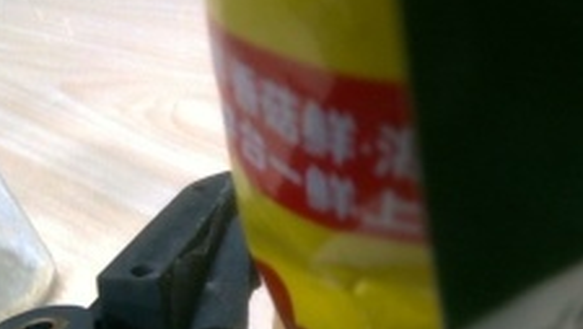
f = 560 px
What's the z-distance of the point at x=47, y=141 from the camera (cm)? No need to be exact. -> 30 centimeters.
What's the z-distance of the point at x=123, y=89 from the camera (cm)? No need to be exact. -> 33 centimeters.
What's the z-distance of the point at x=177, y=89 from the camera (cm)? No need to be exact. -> 32 centimeters.
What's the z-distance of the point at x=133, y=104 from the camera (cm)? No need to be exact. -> 31 centimeters.
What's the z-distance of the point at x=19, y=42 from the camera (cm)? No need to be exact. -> 43 centimeters.
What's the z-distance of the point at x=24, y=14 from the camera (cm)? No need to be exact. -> 48 centimeters.
